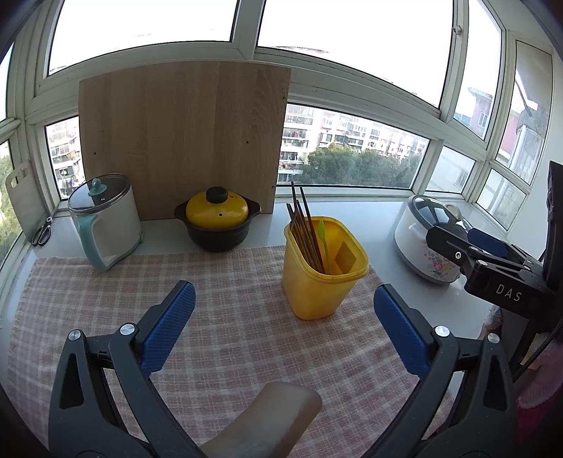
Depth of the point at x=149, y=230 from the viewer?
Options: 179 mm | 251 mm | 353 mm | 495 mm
495 mm

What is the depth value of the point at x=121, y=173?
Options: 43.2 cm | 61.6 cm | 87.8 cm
43.2 cm

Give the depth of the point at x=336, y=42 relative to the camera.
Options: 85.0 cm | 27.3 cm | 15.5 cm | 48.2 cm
48.2 cm

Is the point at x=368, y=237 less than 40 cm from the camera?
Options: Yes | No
No

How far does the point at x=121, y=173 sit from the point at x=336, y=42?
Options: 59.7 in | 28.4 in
28.4 in

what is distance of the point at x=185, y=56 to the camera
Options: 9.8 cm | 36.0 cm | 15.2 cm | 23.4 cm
36.0 cm

